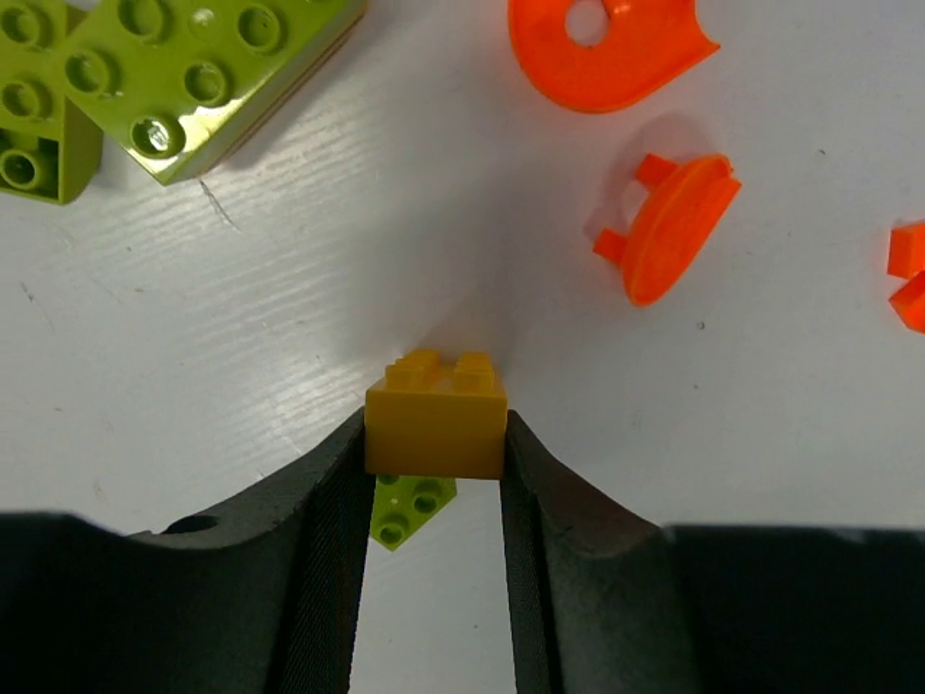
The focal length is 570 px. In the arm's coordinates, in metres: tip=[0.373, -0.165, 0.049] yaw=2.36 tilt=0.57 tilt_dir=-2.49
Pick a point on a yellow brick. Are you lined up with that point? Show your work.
Yellow brick: at (435, 415)
Spot straight below the gripper: (438, 417)
Offset right in the image ≈ -0.001 m
Offset up in the image ≈ 0.011 m
Image right, in the arm's axes = (cos(yaw), sin(yaw)) = (cos(2.36), sin(2.36)) = (-0.710, 0.704)
Image up, in the arm's axes = (-sin(yaw), cos(yaw)) = (-0.704, -0.710)
Move = offset right · image right + offset up · image up = -0.001 · (-0.710, 0.704) + 0.011 · (-0.704, -0.710) = (-0.007, -0.009) m
Goal = tip + move = (0.373, -0.165) + (-0.007, -0.009) = (0.366, -0.174) m
Distance to move = √((-0.007)² + (-0.009)²) = 0.011 m
Lined up (within 0.02 m)? 0.011 < 0.02, so yes
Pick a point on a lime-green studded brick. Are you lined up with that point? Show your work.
Lime-green studded brick: at (49, 143)
Spot straight below the gripper: (438, 417)
Offset right in the image ≈ -0.097 m
Offset up in the image ≈ 0.069 m
Image right, in the arm's axes = (cos(yaw), sin(yaw)) = (cos(2.36), sin(2.36)) = (-0.710, 0.704)
Image up, in the arm's axes = (-sin(yaw), cos(yaw)) = (-0.704, -0.710)
Move = offset right · image right + offset up · image up = -0.097 · (-0.710, 0.704) + 0.069 · (-0.704, -0.710) = (0.020, -0.117) m
Goal = tip + move = (0.373, -0.165) + (0.020, -0.117) = (0.393, -0.282) m
Distance to move = √(0.020² + (-0.117)²) = 0.119 m
Lined up (within 0.02 m)? 0.119 ≥ 0.02, so no
